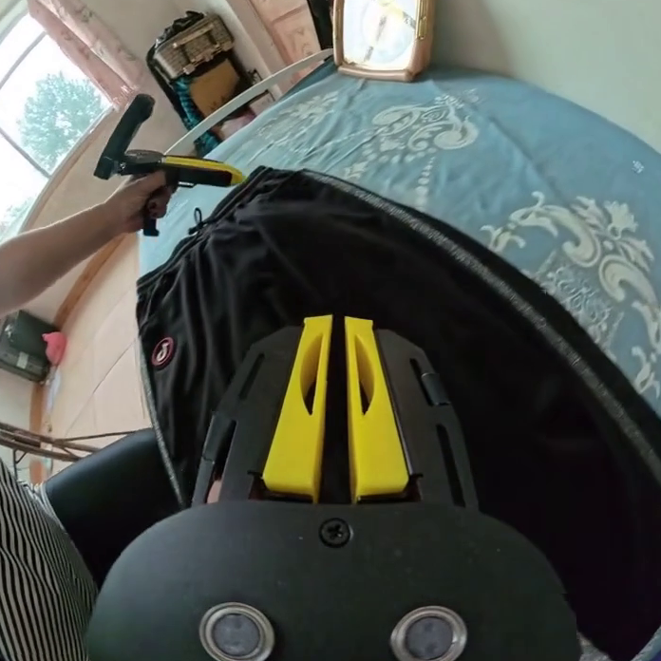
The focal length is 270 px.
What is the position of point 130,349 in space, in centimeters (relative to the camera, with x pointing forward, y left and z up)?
(158.3, 141.7, -13.4)

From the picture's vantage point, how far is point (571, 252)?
0.236 meters

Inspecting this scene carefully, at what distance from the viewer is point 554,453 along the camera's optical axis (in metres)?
0.172

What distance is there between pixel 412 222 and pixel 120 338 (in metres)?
2.231

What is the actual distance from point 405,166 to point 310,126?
0.354 metres

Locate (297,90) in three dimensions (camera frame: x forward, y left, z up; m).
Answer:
(0.729, 0.124, 0.866)

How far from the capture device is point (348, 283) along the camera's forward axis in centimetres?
31.8

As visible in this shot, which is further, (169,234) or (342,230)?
(169,234)

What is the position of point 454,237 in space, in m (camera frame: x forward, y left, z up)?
(0.292, -0.151, 0.112)

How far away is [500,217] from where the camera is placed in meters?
0.290

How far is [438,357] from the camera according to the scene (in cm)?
24.8

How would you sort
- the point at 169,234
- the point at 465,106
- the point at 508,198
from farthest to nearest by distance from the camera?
1. the point at 169,234
2. the point at 465,106
3. the point at 508,198

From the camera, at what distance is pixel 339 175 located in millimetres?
435

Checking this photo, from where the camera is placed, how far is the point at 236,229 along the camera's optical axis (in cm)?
41.9

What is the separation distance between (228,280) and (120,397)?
1741 mm

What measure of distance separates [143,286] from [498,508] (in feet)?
2.163

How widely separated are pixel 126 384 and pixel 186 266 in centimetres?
157.4

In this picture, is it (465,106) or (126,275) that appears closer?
(465,106)

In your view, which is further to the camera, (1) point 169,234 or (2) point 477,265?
(1) point 169,234

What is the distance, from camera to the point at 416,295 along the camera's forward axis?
28.3 centimetres

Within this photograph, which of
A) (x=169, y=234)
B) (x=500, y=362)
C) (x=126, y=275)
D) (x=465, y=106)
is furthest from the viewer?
(x=126, y=275)

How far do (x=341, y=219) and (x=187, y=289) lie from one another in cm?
28.0

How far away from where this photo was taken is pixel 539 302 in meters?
0.232
